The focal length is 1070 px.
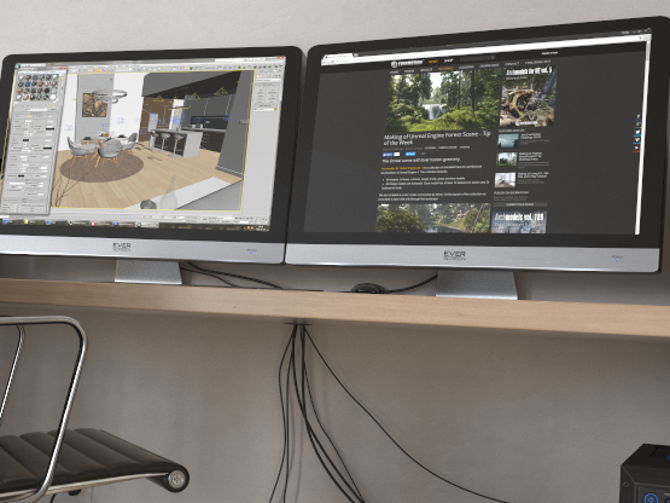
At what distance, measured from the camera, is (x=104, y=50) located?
8.26ft

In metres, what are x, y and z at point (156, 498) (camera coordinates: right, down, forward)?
(-0.40, 0.55, 2.36)

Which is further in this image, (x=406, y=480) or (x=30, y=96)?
(x=30, y=96)

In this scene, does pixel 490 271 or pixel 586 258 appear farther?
pixel 490 271

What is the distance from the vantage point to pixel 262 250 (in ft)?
7.12

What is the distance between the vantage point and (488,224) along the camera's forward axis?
2.00 meters

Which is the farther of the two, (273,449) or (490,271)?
(273,449)

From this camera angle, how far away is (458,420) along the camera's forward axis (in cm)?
215

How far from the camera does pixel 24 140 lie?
93.0 inches

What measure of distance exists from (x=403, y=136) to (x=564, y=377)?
1.84 feet

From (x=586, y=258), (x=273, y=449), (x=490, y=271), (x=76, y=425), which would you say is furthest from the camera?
(x=76, y=425)

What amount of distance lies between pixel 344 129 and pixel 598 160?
506mm

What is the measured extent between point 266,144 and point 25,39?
78 cm

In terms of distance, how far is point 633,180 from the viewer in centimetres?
191

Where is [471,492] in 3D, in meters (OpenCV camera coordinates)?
(0.26, 0.47, 2.08)

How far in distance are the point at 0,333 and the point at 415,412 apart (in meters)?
1.04

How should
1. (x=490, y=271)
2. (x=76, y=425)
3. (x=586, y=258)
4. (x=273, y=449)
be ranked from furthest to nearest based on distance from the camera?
(x=76, y=425) → (x=273, y=449) → (x=490, y=271) → (x=586, y=258)

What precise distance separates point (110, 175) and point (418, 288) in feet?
2.30

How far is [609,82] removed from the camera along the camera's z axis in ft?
6.44

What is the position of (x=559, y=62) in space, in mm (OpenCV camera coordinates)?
(411, -347, 2009)

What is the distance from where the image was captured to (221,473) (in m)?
2.31

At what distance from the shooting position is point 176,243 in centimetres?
222

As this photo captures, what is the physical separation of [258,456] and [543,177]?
2.78 ft
